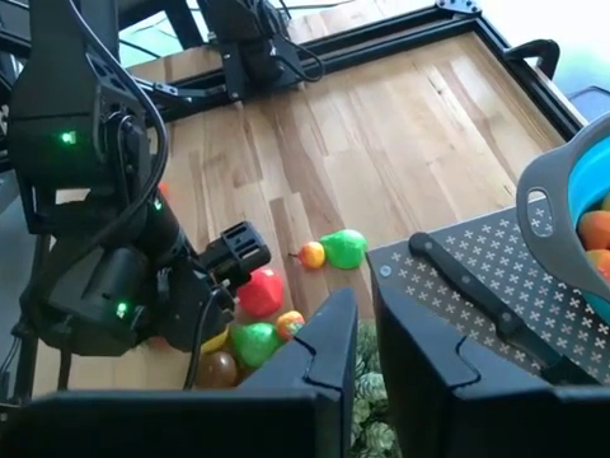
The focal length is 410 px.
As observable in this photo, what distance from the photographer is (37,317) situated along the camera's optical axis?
0.874 feet

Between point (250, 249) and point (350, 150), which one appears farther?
point (350, 150)

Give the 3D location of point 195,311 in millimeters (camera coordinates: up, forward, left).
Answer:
(-68, 348, 90)

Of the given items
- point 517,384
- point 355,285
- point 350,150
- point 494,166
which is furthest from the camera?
point 350,150

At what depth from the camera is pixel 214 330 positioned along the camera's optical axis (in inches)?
13.91

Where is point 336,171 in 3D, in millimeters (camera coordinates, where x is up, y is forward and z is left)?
(81, 575, -45)

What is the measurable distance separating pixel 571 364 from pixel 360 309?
229mm

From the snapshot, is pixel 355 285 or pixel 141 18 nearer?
pixel 355 285

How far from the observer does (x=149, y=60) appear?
79.8cm

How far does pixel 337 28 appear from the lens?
0.74m

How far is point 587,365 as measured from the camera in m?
0.27

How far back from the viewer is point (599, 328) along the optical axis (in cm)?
27.8

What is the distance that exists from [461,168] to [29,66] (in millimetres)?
468

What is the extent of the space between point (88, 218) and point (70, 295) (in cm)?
5.2

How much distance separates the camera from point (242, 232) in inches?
16.78

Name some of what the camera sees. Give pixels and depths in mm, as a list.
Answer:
- grey mat [497, 265]: 317 mm
- blue bowl [577, 178]: 278 mm

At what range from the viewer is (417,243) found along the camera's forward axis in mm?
329

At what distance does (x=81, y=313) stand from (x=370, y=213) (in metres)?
0.35
